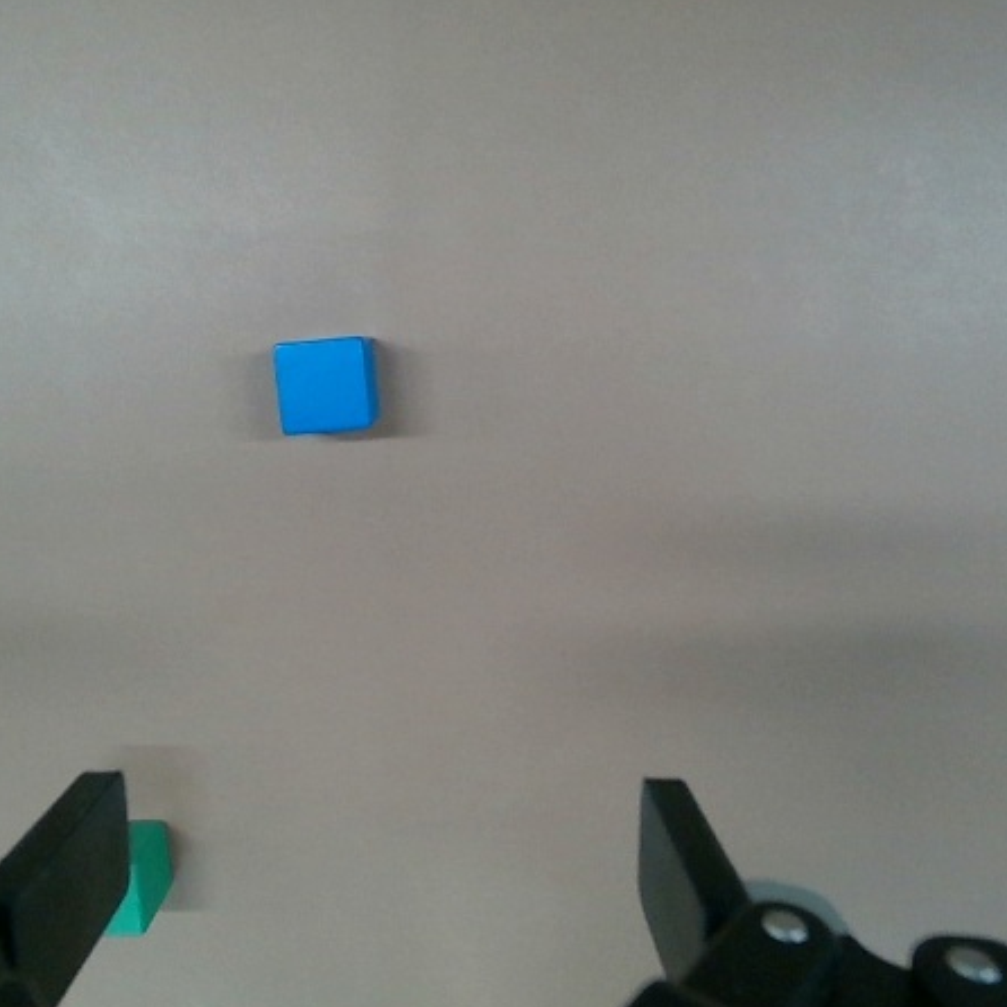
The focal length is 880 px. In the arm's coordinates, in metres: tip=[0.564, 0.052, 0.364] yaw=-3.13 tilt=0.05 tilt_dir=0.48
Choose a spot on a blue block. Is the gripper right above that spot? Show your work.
Blue block: at (321, 375)
Going straight down, the gripper lands at: (451, 496)
Gap right in the picture: about -0.067 m
Gap up in the picture: about 0.075 m
Picture right, in the arm's axes = (cos(yaw), sin(yaw)) = (cos(-3.13), sin(-3.13)) = (-1.000, -0.012)
Picture up, in the arm's axes = (-sin(yaw), cos(yaw)) = (0.012, -1.000)
Move = gap right * picture right + gap up * picture up = -0.067 * (-1.000, -0.012) + 0.075 * (0.012, -1.000) = (0.068, -0.074) m
Target = tip + move = (0.564, 0.052) + (0.068, -0.074) = (0.632, -0.022) m
Length of the move = sqrt(0.068^2 + (-0.074)^2) = 0.100 m
Lined up (within 0.02 m)? 0.100 >= 0.02, so no
